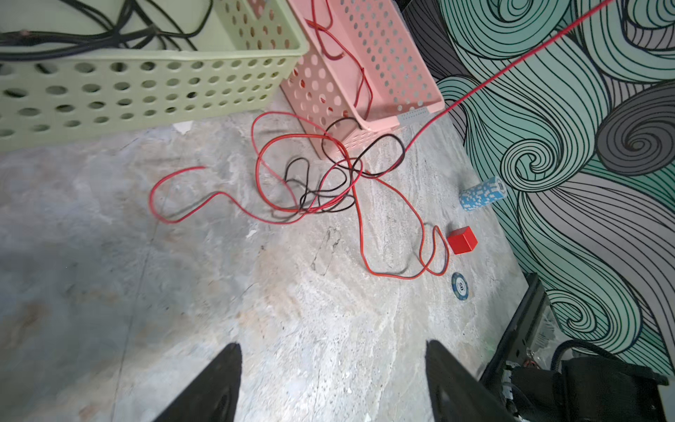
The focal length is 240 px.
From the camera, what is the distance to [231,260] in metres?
0.21

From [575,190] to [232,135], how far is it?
0.65m

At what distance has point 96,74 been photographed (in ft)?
0.43

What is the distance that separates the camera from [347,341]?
244mm

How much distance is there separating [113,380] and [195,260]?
3.21 inches

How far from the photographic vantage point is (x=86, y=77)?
0.426ft

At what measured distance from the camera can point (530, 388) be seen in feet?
1.04

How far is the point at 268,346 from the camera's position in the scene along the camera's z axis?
0.20m

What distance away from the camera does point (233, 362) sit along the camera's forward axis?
86mm

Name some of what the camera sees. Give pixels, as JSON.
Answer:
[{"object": "black cable", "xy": [403, 147]}]

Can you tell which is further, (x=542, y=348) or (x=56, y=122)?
(x=542, y=348)

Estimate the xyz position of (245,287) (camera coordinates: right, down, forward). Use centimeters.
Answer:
(-7.6, 5.9, 20.6)

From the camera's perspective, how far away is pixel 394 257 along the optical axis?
318mm

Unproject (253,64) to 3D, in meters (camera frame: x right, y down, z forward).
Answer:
(-0.065, -0.116, 0.194)

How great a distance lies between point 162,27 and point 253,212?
0.20m

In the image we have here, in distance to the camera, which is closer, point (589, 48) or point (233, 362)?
point (233, 362)

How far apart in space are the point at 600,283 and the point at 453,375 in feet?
2.21

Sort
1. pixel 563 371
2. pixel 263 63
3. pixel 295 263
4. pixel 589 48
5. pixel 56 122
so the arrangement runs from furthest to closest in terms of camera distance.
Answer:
pixel 589 48 > pixel 563 371 > pixel 295 263 > pixel 263 63 > pixel 56 122
